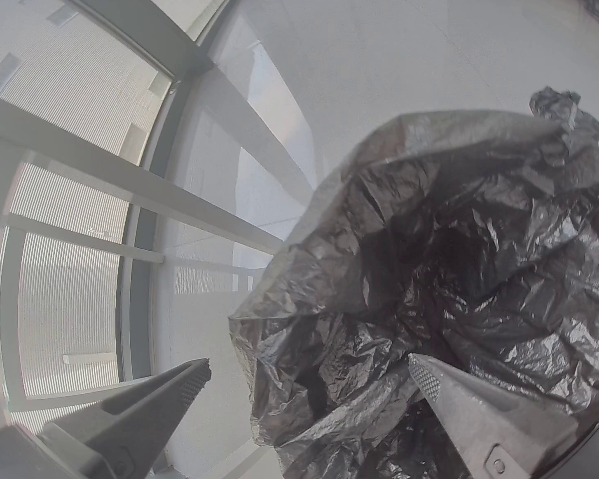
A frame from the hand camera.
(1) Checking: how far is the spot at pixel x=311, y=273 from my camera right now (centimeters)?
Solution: 9.1 cm
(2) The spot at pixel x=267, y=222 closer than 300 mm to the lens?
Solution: nope
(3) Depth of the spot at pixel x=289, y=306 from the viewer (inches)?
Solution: 3.5 in
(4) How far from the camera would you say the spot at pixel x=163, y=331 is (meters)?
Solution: 0.460 m
